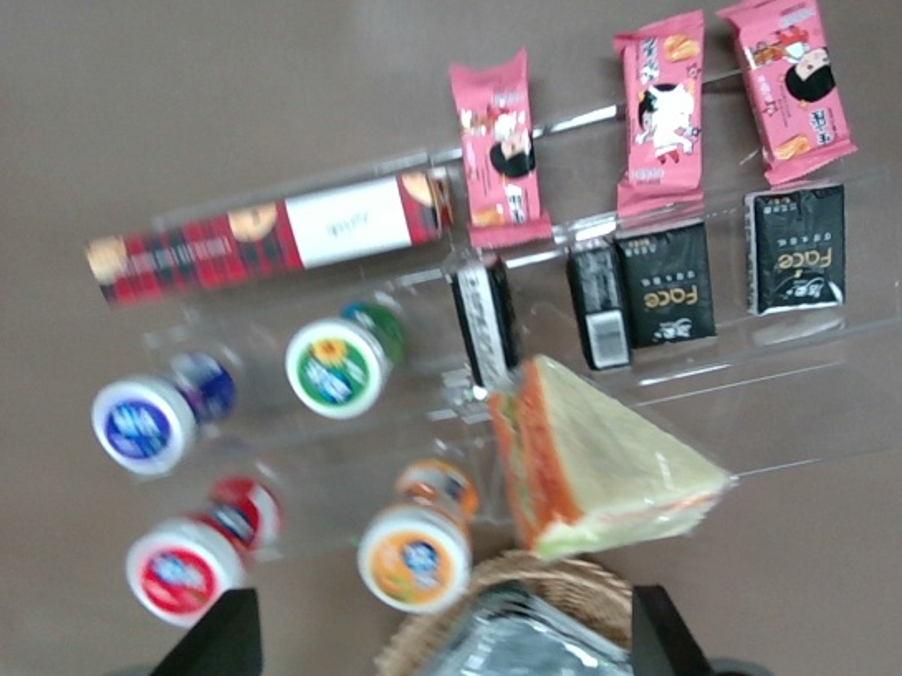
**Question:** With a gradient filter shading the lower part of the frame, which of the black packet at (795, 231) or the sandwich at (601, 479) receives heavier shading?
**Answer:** the sandwich

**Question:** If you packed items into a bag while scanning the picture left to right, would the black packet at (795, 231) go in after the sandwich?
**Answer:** yes

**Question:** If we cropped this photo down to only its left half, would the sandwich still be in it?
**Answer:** no

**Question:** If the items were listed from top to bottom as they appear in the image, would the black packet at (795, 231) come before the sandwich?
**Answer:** yes

